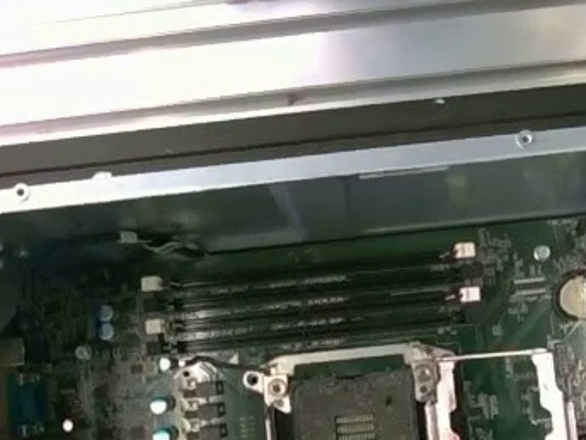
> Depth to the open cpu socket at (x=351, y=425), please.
12.2 inches
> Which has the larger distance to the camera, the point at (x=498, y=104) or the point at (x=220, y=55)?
the point at (x=220, y=55)
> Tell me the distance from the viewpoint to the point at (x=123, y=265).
13.4 inches
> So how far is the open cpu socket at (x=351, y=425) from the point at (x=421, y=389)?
1.5 inches
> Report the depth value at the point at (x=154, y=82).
15.1 inches
